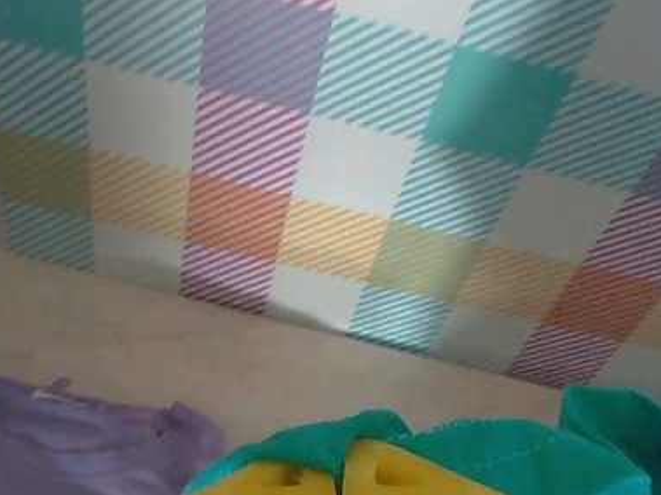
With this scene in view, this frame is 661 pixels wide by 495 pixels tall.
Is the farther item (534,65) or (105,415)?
(105,415)

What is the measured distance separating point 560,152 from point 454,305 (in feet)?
0.654

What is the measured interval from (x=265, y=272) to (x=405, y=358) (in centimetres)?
17.0

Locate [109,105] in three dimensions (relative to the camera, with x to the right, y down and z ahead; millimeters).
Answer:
(-176, -113, 541)

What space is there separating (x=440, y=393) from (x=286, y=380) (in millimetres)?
154

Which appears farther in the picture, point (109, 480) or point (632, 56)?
point (109, 480)

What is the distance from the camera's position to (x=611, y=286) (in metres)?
0.621

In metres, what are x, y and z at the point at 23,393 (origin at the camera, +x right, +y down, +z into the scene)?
(-0.242, 0.114, 0.543)

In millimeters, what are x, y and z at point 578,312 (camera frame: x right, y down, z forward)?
(236, 62, 651)

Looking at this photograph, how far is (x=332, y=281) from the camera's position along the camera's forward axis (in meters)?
0.660

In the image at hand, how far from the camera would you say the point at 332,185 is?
0.574m

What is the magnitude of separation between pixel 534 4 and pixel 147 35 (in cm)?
27.1

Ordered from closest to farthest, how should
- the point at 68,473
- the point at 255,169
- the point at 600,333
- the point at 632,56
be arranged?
1. the point at 632,56
2. the point at 68,473
3. the point at 255,169
4. the point at 600,333

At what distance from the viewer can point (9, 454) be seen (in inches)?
20.20

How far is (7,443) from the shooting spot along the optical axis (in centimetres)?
51.8

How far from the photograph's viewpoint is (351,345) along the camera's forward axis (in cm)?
70.0

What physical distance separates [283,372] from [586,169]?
0.332m

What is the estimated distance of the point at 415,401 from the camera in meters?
0.673

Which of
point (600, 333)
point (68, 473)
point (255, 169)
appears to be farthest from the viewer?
point (600, 333)

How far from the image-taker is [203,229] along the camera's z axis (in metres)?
0.629

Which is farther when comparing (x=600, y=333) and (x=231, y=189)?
(x=600, y=333)

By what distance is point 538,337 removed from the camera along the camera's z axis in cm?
68.4

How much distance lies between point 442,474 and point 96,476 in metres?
0.492
